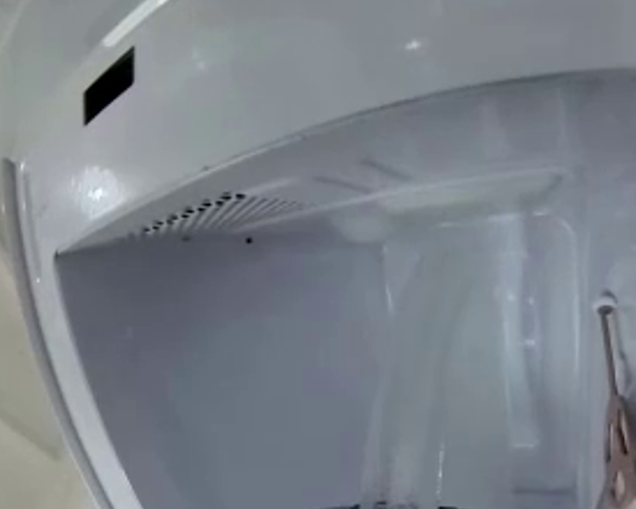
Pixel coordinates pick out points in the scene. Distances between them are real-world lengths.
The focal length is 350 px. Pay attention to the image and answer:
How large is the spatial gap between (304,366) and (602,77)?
18.6 cm

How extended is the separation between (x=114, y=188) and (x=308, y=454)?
165mm

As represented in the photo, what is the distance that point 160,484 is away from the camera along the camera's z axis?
0.108 metres

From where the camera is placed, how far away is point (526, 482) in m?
0.245

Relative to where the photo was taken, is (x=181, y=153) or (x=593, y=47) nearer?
(x=593, y=47)

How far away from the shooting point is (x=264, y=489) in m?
0.145

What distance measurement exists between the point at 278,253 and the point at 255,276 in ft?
0.072

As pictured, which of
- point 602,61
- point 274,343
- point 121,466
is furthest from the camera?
point 274,343

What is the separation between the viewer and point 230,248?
16.0 cm

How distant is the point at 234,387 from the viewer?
0.484 feet

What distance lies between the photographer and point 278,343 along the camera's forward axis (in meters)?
0.178

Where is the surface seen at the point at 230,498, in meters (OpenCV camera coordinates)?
(-0.043, 0.100, 0.128)

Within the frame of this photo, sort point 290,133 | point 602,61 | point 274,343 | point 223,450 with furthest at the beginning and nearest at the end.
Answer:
point 274,343
point 223,450
point 290,133
point 602,61

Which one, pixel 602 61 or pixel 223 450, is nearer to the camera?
pixel 602 61

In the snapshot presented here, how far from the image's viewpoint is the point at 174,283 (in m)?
0.133

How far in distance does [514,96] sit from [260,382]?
154 millimetres

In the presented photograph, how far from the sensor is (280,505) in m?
0.149

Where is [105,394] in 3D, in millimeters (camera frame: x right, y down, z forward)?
(-71, 40, 104)

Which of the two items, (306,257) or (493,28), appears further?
(306,257)

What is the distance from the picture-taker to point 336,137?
0.055 meters

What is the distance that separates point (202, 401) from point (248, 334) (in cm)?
3.8

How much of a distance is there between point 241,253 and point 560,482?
32.5 centimetres

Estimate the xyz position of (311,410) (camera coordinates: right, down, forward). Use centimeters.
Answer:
(-0.7, 8.8, 18.9)
